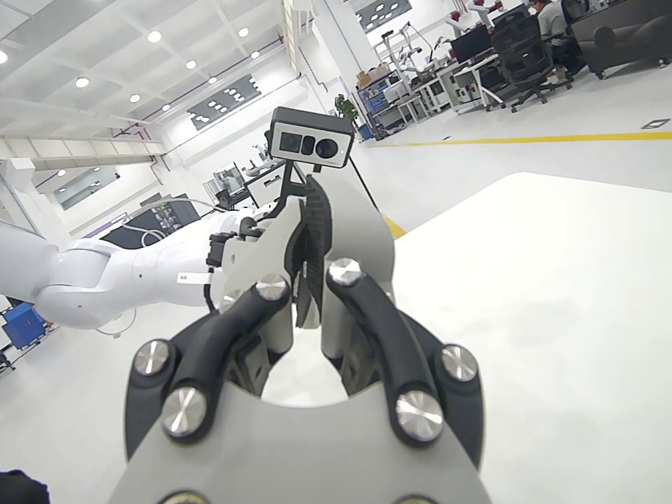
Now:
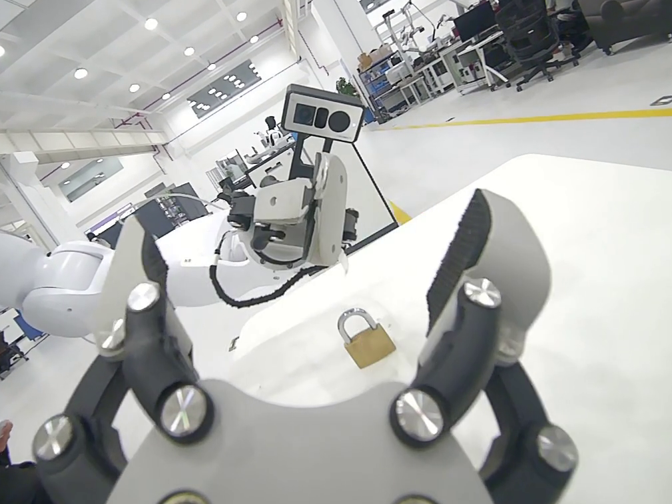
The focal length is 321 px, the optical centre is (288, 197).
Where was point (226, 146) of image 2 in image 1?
[224, 158]
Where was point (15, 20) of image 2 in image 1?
[20, 28]
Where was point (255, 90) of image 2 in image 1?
[255, 104]
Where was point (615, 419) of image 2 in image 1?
[600, 420]
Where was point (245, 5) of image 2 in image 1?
[247, 21]
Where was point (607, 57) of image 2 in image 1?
[600, 81]
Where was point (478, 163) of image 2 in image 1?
[473, 181]
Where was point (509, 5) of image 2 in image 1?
[504, 29]
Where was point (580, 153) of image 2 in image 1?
[572, 174]
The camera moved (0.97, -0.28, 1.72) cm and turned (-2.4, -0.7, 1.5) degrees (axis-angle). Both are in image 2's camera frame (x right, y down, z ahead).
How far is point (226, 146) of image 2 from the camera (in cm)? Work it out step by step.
In image 1: (224, 158)
Lens distortion: small
Corrected for the turn = (224, 158) rotated by (2.4, 0.7, -1.5) degrees = (227, 146)
Disparity in x = 227 − 226 = 1 px, too small to triangulate
Estimated depth ≈ 579.4 cm
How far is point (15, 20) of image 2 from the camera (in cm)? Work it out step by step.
In image 1: (20, 28)
Lens distortion: too large to triangulate
Estimated depth ≈ 313.7 cm
